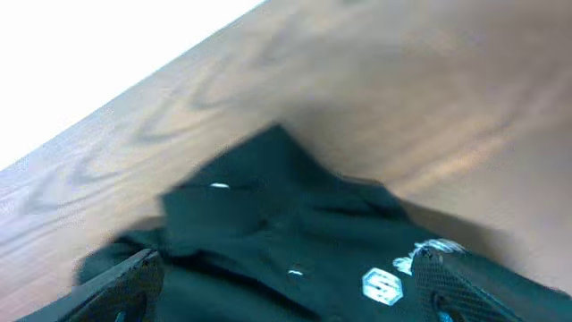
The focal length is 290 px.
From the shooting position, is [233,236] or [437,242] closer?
[437,242]

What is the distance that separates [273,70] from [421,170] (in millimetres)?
214

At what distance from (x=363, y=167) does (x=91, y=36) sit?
37.5cm

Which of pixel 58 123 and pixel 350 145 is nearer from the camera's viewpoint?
pixel 350 145

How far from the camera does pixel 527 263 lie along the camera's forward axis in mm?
239

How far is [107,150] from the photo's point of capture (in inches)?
16.06

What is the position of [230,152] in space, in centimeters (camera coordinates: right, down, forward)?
(-6.9, -1.1, 34.6)

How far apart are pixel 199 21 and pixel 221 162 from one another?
0.22 metres

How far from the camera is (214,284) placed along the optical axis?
0.26m

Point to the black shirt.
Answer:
(267, 227)

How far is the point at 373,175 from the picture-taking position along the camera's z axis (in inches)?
11.66

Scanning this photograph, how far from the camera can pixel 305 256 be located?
249mm

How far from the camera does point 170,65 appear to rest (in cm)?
42.6

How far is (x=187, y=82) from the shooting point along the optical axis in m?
0.41

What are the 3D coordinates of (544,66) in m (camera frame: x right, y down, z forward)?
(0.252, -0.093, 0.283)

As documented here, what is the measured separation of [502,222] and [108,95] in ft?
1.72

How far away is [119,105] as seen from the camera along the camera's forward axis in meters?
0.43
